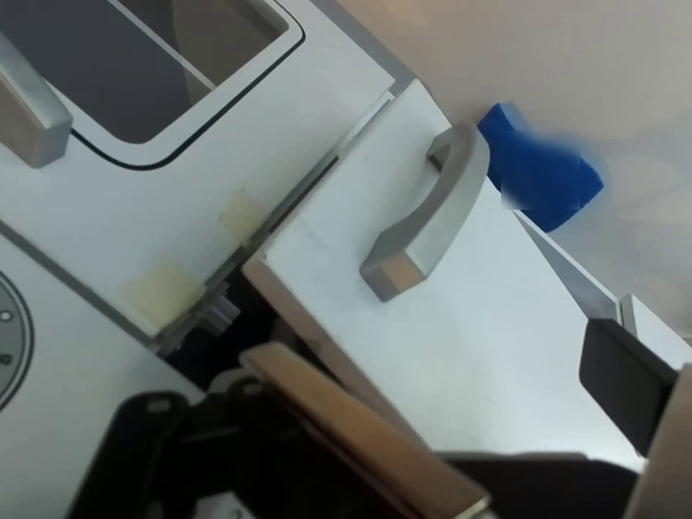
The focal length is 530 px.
**Question:** Range to the point at 149,347 in inches? Round it.
**Answer:** 6 inches

**Question:** The point at 213,194 from the point at 494,176, distance in inches? Round it.
**Answer:** 12 inches

**Question:** How far is the oven door at pixel 224,144 away from the point at 442,281 in inches? Round it.
**Answer:** 4 inches

**Question:** How far are the point at 602,171 and the point at 324,308 from each other in inches? Round it.
**Answer:** 15 inches

